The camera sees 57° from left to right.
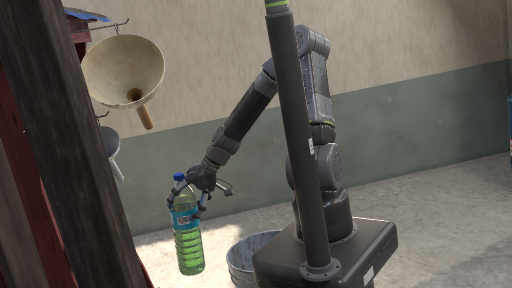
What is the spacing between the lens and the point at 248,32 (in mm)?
3353

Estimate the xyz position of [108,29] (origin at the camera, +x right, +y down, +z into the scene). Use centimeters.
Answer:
(-100.0, -77.6, 321.6)

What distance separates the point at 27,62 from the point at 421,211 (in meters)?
2.775

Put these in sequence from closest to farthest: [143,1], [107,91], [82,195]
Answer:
[82,195] < [107,91] < [143,1]

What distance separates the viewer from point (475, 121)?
12.322 feet

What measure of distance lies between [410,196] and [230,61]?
1.596m

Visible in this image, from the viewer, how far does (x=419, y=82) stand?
361.6 cm

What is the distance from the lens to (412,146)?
3726 millimetres

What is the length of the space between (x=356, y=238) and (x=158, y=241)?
2.504m

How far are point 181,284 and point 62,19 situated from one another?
218.1cm

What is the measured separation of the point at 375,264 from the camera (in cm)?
107.8

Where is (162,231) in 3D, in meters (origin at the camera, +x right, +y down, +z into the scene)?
(-0.703, 0.657, 3.565)

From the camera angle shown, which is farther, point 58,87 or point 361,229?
point 361,229

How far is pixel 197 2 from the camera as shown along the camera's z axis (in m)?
3.259

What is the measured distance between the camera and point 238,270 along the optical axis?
1.563 m

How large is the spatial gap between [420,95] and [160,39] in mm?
1987

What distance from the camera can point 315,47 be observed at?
120.7cm

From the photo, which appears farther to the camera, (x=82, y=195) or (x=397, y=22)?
(x=397, y=22)

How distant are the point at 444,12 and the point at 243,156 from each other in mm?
1837

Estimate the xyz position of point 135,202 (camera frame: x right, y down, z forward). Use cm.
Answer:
(-89.1, 43.3, 350.9)

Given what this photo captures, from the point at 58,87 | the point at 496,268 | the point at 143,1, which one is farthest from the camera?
the point at 143,1

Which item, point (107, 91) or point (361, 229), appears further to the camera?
point (361, 229)

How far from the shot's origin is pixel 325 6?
3.389 m
